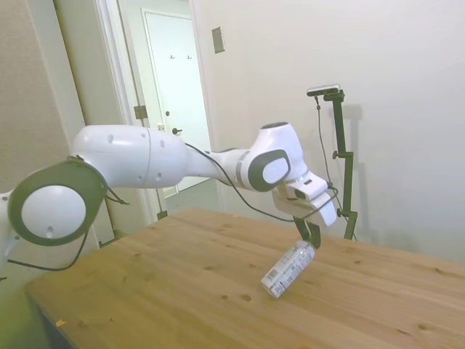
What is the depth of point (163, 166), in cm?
48.6
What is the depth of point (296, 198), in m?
0.674
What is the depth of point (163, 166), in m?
0.486
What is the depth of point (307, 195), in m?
0.642
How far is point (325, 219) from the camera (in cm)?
64.7
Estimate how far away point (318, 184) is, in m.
0.664
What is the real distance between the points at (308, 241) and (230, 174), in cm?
29.8
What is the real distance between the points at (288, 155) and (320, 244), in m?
0.273
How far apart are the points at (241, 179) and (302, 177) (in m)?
0.150
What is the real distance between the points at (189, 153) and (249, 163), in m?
0.144
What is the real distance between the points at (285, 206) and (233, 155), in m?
0.206
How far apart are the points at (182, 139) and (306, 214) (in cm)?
36.5
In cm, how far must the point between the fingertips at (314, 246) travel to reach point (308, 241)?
2.0
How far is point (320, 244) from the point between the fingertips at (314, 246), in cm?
2.3
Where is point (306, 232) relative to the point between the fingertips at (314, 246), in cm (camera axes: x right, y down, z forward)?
-2.3, -3.8, -0.3
